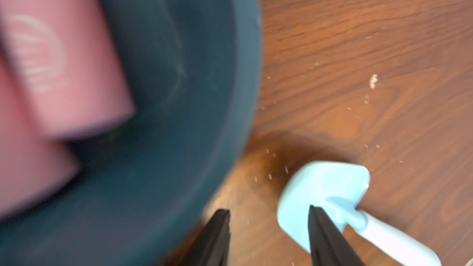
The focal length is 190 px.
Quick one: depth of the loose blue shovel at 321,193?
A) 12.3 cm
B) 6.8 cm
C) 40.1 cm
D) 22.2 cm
A
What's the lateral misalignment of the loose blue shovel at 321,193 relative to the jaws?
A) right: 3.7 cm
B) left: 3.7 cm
A
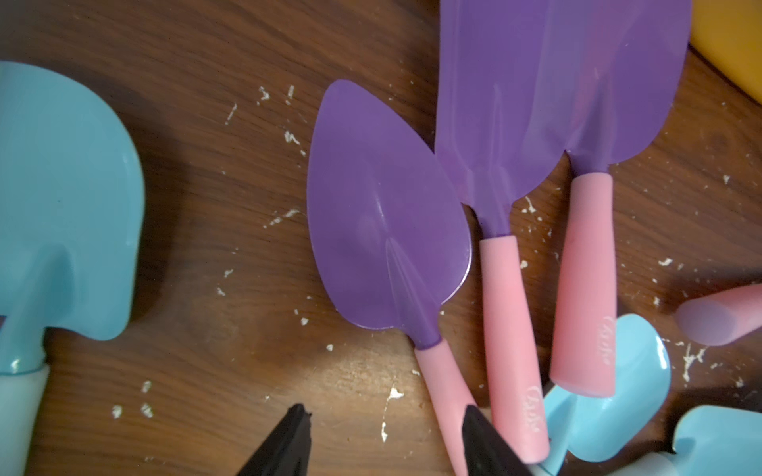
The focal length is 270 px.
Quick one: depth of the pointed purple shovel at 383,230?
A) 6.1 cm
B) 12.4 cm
B
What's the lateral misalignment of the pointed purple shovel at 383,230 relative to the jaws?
right: 0.1 cm
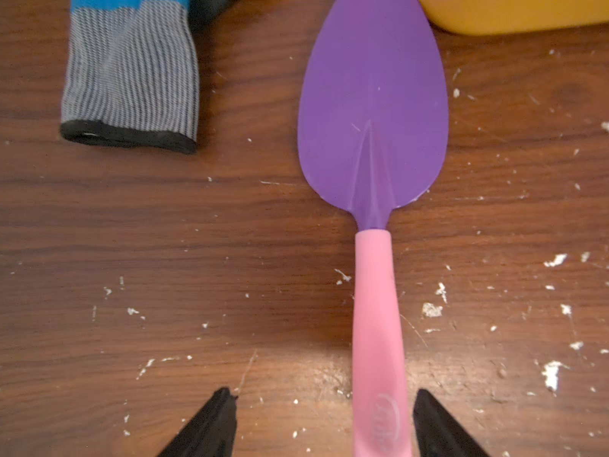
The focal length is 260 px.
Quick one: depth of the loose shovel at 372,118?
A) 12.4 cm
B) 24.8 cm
A
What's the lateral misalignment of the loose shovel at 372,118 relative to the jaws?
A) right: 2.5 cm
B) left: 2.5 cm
A
